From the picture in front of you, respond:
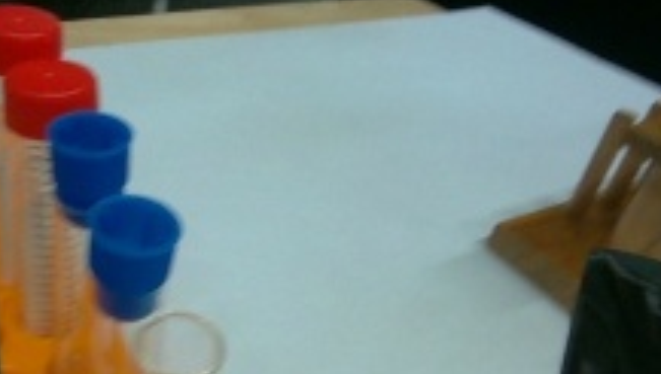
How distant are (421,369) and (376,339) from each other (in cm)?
2.1

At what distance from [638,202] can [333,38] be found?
30.8cm

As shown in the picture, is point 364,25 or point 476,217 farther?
point 364,25

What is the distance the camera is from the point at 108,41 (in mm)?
504

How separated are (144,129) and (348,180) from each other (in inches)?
4.64

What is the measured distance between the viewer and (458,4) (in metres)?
1.400

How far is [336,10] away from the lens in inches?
26.42

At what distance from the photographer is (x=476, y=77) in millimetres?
537

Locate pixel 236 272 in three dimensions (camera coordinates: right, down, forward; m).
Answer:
(-0.041, 0.037, 0.284)

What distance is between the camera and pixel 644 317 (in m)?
0.079

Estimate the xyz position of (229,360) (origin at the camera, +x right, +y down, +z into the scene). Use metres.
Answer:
(-0.037, 0.065, 0.240)

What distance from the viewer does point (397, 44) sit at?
56.7cm

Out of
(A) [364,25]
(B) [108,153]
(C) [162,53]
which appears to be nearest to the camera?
(B) [108,153]

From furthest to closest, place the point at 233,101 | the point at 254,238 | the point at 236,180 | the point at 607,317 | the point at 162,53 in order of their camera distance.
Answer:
1. the point at 162,53
2. the point at 233,101
3. the point at 236,180
4. the point at 254,238
5. the point at 607,317

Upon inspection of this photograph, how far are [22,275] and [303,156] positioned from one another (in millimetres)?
234

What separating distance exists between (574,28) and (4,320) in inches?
46.07

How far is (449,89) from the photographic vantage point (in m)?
0.507

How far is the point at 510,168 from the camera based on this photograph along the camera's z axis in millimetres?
423

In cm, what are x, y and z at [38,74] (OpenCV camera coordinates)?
(-6.4, -2.5, 13.9)

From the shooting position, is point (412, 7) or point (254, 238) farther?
point (412, 7)

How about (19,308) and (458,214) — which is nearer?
(19,308)

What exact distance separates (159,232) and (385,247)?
0.713ft

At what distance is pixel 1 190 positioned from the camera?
0.549ft
